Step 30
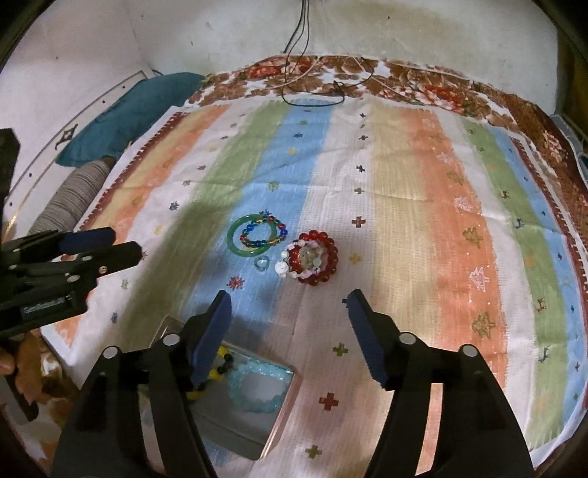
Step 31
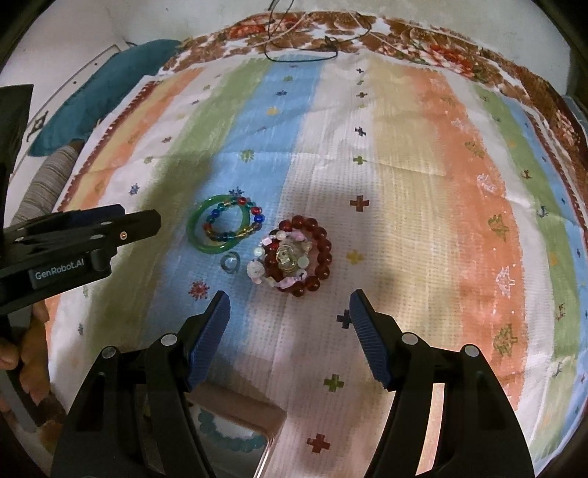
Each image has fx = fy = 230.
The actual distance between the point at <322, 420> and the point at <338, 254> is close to 15.2cm.
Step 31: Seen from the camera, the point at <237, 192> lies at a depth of 25.8cm.
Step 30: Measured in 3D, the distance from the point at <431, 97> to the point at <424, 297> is 67.9cm.
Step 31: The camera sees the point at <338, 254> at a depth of 20.7cm.
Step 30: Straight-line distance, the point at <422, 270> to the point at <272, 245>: 20.4cm.
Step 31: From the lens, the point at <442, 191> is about 22.0cm away.
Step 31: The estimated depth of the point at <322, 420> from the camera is 14.2cm.
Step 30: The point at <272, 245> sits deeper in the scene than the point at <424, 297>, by 7.5cm.
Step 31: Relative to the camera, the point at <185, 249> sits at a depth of 23.2cm.
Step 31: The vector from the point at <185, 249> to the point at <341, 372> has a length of 20.1cm.
